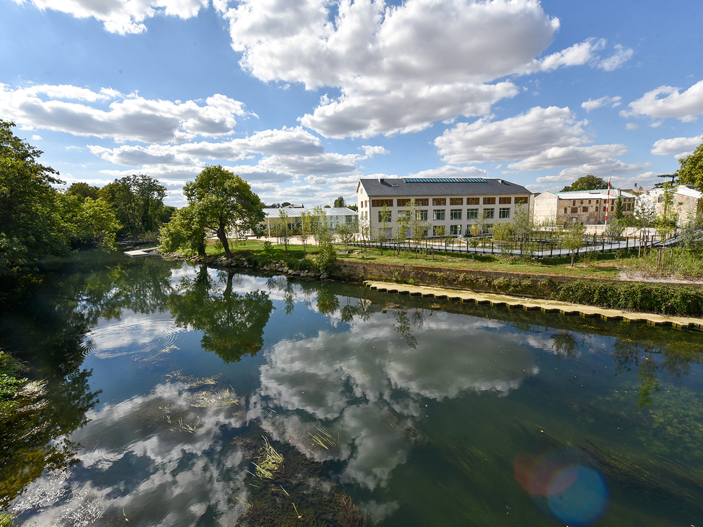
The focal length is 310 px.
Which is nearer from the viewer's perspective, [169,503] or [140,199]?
[169,503]

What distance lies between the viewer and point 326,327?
15.9m

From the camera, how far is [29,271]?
108 ft

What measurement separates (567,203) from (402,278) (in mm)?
54095

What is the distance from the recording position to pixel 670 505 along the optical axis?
18.3ft

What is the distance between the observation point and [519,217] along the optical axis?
29.5 meters

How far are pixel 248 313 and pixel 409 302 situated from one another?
10009 mm

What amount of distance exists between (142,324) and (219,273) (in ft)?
55.9

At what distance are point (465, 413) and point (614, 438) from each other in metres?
3.41

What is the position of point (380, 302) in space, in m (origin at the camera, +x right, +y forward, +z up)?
(1.95, 20.19, -2.55)

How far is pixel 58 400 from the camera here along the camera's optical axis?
393 inches

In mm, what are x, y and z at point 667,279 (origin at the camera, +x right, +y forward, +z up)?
(16115, 15178, -812)

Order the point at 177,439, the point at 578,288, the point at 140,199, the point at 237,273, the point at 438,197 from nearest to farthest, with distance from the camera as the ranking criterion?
the point at 177,439
the point at 578,288
the point at 237,273
the point at 438,197
the point at 140,199

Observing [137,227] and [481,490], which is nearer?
[481,490]

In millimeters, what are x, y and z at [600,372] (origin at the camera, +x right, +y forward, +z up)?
(8403, 10121, -3671)

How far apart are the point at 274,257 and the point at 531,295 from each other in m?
25.1

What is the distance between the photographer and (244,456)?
287 inches

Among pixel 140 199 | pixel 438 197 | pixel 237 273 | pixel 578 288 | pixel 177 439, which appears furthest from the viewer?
pixel 140 199

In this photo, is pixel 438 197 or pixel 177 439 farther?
pixel 438 197

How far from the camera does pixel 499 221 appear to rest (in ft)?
151

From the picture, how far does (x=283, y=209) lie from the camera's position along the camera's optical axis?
194 feet

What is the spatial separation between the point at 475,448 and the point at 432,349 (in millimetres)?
5397

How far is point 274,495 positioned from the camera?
6230 millimetres
